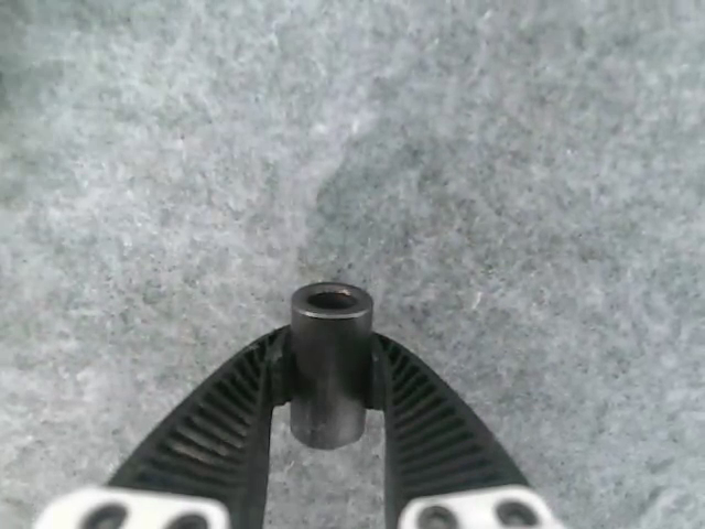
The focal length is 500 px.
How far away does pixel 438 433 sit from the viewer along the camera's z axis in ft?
0.302

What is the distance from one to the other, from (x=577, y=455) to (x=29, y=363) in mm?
155

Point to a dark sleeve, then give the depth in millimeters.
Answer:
(328, 376), 112 millimeters

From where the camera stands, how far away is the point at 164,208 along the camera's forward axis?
13.0 cm

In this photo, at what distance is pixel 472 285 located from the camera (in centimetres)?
13.6

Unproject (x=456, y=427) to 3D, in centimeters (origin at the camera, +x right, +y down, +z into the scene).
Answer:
(1.7, 3.0, 9.3)

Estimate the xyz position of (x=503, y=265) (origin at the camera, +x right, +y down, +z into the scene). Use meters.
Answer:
(0.038, 0.000, 0.136)

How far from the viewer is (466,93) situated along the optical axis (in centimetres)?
12.9

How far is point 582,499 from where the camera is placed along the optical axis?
14.7 centimetres

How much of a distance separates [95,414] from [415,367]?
0.293 feet

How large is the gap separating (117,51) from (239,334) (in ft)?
0.255

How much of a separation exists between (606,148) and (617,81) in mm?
17

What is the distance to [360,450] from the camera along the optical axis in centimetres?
14.1

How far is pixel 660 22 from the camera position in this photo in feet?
0.421

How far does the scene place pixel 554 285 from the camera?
0.451 ft
